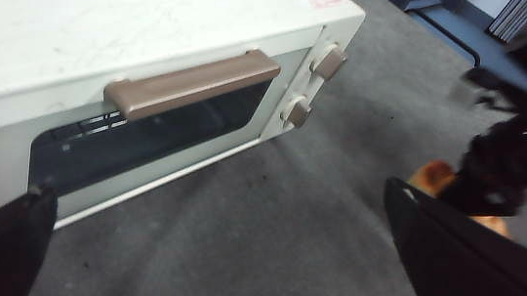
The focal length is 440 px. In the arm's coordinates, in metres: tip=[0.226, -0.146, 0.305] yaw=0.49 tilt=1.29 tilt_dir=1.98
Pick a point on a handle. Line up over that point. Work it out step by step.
Handle: at (191, 85)
Going straight down, the gripper lands: below the image
Gap right in the image ≈ 0.001 m
Gap up in the image ≈ 0.151 m
Image right, in the arm's axes = (cos(yaw), sin(yaw)) = (cos(0.49), sin(0.49)) = (0.882, 0.471)
Image up, in the arm's axes = (-sin(yaw), cos(yaw)) = (-0.471, 0.882)
Move = gap right × image right + gap up × image up = 0.001 × (0.882, 0.471) + 0.151 × (-0.471, 0.882) = (-0.070, 0.134) m
Target = tip + move = (0.226, -0.146) + (-0.070, 0.134) = (0.156, -0.012) m
Distance to move = √((-0.070)² + 0.134²) = 0.151 m
Lined up already (within 0.02 m)? 0.151 ≥ 0.02, so no
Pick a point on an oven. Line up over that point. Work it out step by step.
Oven: at (117, 28)
Going straight down, the gripper lands: below the image
Gap right in the image ≈ -0.054 m
Gap up in the image ≈ 0.174 m
Image right, in the arm's axes = (cos(yaw), sin(yaw)) = (cos(0.49), sin(0.49)) = (0.882, 0.471)
Image up, in the arm's axes = (-sin(yaw), cos(yaw)) = (-0.471, 0.882)
Move = gap right × image right + gap up × image up = -0.054 × (0.882, 0.471) + 0.174 × (-0.471, 0.882) = (-0.130, 0.128) m
Target = tip + move = (0.226, -0.146) + (-0.130, 0.128) = (0.096, -0.018) m
Distance to move = √((-0.130)² + 0.128²) = 0.182 m
Lined up already (within 0.02 m)? 0.182 ≥ 0.02, so no
